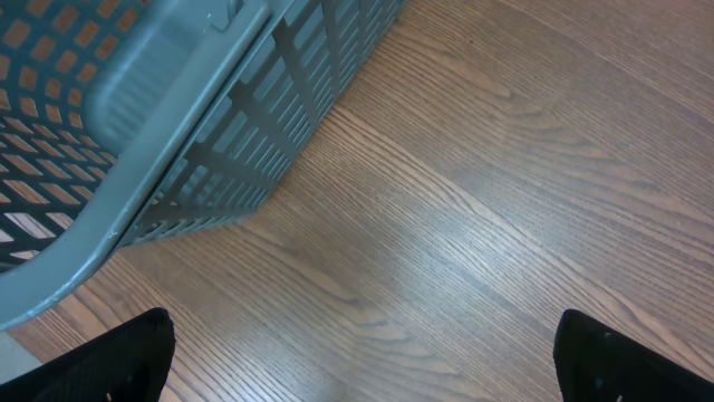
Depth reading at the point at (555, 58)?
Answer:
approximately 404 mm
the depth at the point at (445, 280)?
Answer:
approximately 387 mm
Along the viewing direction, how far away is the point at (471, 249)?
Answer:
approximately 389 mm
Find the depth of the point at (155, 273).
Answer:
approximately 407 mm
